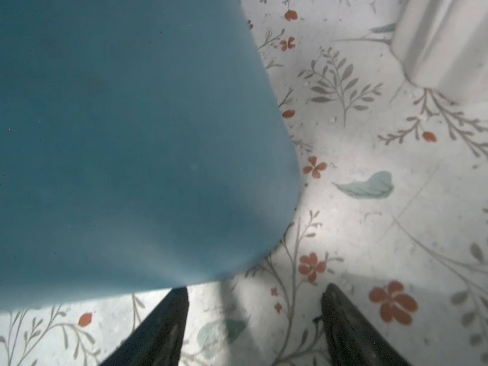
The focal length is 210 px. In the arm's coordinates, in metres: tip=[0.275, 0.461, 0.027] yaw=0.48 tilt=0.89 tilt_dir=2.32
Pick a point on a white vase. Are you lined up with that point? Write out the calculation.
White vase: at (479, 50)
Spot straight below the gripper: (262, 292)
Error right in the image ≈ 0.101 m
Error up in the image ≈ 0.085 m
Image right, in the arm's axes = (cos(yaw), sin(yaw)) = (cos(0.48), sin(0.48)) = (0.887, 0.462)
Image up, in the arm's axes = (-sin(yaw), cos(yaw)) = (-0.462, 0.887)
Move = error right * image right + error up * image up = 0.101 * (0.887, 0.462) + 0.085 * (-0.462, 0.887) = (0.050, 0.122) m
Target = tip + move = (0.275, 0.461) + (0.050, 0.122) = (0.325, 0.583) m
Distance to move = sqrt(0.050^2 + 0.122^2) = 0.132 m
Lined up (within 0.02 m)? 0.132 >= 0.02, so no
